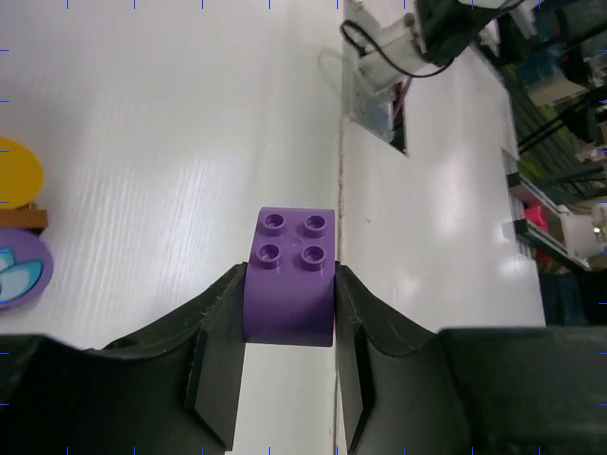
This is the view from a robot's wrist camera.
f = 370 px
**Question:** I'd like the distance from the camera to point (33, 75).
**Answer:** 9.0 inches.

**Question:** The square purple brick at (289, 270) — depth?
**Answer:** 5.2 inches.

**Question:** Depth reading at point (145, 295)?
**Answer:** 9.6 inches.

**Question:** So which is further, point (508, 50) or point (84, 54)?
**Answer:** Point (508, 50).

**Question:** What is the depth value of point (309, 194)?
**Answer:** 14.7 inches.

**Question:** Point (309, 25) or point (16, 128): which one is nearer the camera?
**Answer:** Point (16, 128).

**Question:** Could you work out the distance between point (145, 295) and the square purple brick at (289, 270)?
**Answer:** 6.0 inches.

